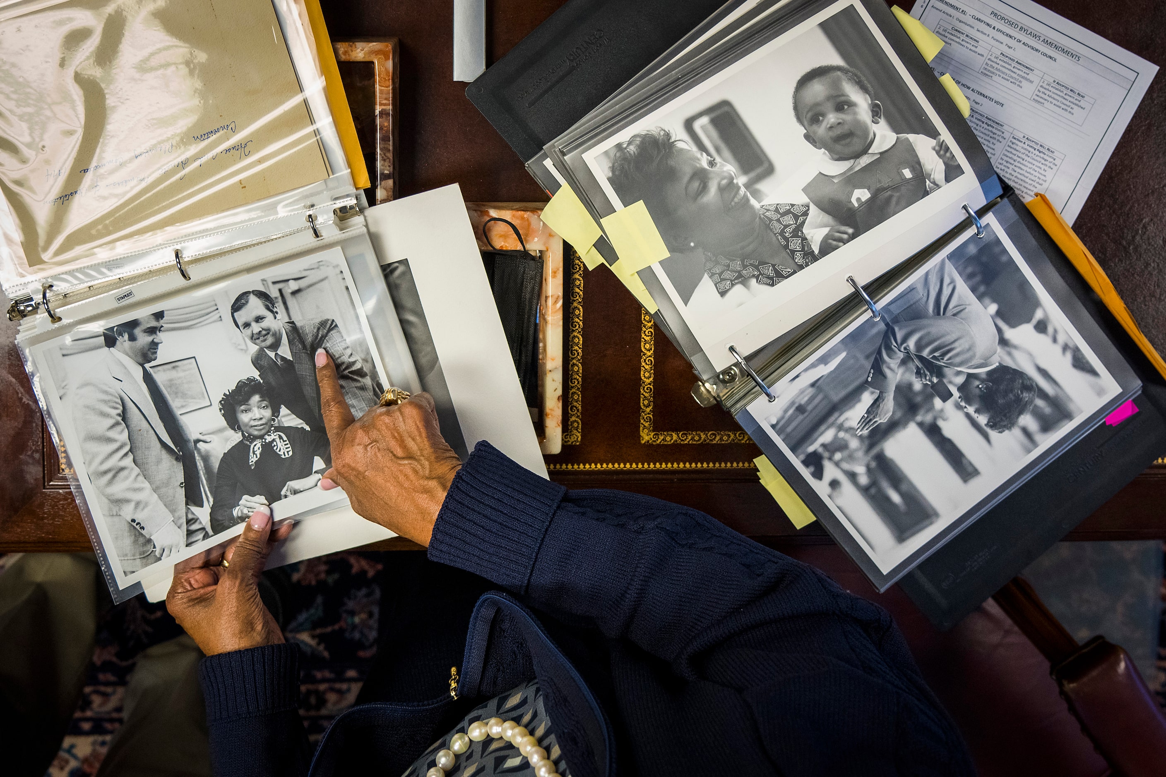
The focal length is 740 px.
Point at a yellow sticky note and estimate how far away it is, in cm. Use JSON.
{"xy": [634, 236], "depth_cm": 55.3}
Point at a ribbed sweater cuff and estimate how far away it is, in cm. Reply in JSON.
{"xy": [494, 519], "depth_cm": 50.9}
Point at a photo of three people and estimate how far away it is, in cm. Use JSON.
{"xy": [211, 406], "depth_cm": 57.2}
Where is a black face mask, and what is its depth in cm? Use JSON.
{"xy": [519, 309], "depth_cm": 60.7}
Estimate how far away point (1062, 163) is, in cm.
59.8
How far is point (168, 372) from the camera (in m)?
0.57
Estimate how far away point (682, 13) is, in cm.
57.2
